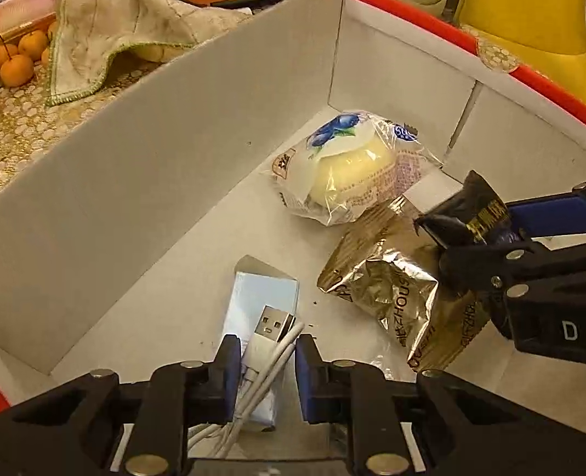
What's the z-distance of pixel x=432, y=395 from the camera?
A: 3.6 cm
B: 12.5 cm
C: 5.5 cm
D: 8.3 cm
D: 8.3 cm
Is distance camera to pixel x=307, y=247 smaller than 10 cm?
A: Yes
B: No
B: No
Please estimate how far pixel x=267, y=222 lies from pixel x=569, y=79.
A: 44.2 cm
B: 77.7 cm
A: 44.2 cm
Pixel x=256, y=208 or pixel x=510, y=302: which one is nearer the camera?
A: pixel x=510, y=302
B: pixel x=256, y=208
A: pixel x=510, y=302
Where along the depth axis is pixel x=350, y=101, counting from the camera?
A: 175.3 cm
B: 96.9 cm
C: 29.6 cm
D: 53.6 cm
C: 29.6 cm
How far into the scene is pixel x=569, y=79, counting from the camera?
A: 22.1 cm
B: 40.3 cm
B: 40.3 cm
